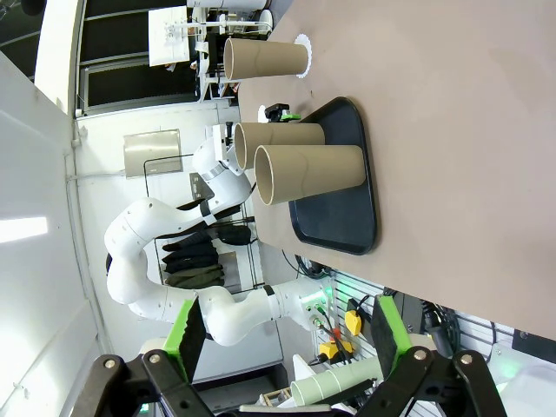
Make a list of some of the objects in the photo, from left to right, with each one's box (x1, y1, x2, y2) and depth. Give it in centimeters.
dark hanging glove: [162, 231, 212, 252]; 395.1 cm
dark hanging glove: [165, 255, 218, 274]; 392.2 cm
dark hanging glove: [166, 269, 223, 289]; 389.1 cm
dark hanging glove: [216, 225, 251, 246]; 406.4 cm
brown cardboard tube: [224, 38, 308, 80]; 52.5 cm
brown cardboard tube: [234, 122, 325, 169]; 52.5 cm
brown cardboard tube: [255, 145, 366, 205]; 41.1 cm
black plastic tray: [289, 97, 377, 255]; 55.9 cm
light green tube: [290, 357, 383, 406]; 64.5 cm
yellow plastic part: [319, 341, 354, 360]; 89.6 cm
yellow plastic part: [345, 310, 361, 336]; 81.3 cm

